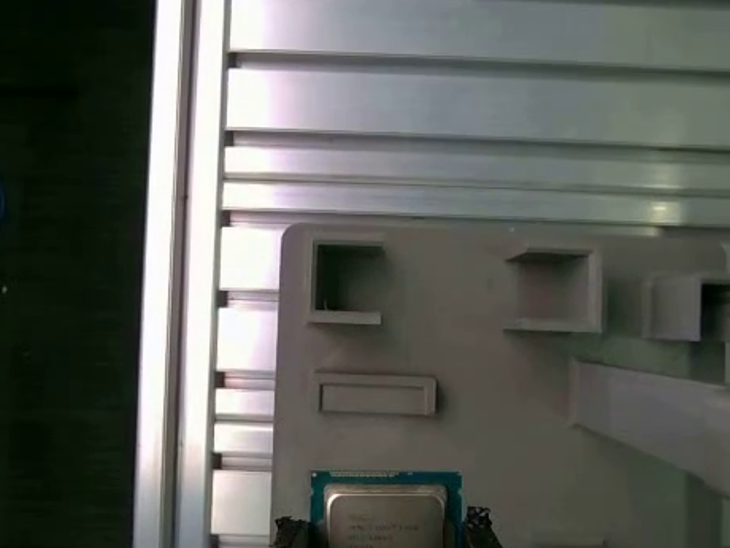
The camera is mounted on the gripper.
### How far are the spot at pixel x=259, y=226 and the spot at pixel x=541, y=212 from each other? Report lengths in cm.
Looks like 14.1 cm.

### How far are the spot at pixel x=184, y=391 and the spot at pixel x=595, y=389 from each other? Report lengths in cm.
Looks like 19.4 cm.

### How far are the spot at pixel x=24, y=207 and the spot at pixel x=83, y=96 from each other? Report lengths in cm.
Looks like 23.9 cm.

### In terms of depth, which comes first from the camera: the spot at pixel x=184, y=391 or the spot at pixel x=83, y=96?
It's the spot at pixel x=184, y=391.

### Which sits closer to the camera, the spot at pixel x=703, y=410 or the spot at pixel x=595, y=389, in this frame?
The spot at pixel x=703, y=410 is closest.

